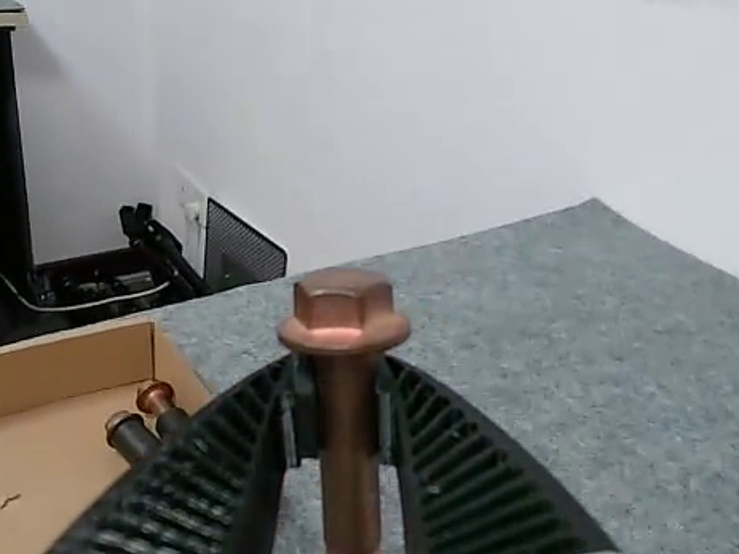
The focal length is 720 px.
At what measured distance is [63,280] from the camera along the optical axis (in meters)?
1.680

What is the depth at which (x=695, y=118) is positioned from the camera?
0.623 m

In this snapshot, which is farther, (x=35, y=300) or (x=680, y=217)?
(x=35, y=300)

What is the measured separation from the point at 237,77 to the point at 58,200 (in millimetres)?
568

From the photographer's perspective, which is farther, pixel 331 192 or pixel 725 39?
pixel 331 192

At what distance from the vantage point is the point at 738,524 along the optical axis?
390 millimetres

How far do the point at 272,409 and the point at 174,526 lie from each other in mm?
28

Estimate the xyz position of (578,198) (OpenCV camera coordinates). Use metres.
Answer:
(0.215, -0.081, 0.747)

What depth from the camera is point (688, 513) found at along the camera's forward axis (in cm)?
39.8

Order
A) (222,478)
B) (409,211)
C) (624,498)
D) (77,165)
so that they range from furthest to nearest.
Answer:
(77,165) → (409,211) → (624,498) → (222,478)

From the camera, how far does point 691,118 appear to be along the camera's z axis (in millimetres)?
625

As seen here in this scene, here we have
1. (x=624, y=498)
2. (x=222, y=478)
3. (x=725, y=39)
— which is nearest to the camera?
(x=222, y=478)

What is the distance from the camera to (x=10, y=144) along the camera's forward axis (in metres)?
1.480

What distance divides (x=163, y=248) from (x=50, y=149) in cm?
32.0

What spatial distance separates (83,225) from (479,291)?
1.283m

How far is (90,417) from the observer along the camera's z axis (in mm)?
462

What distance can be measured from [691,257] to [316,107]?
2.098ft

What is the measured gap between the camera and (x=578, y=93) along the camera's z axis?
71.5 centimetres

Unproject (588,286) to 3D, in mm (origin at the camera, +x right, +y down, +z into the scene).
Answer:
(185, 8, 619)

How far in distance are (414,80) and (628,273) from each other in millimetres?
406

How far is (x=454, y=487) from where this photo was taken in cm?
9.7

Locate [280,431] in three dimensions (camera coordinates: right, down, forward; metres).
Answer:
(-0.014, 0.025, 0.117)

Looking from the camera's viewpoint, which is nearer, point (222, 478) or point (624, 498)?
point (222, 478)
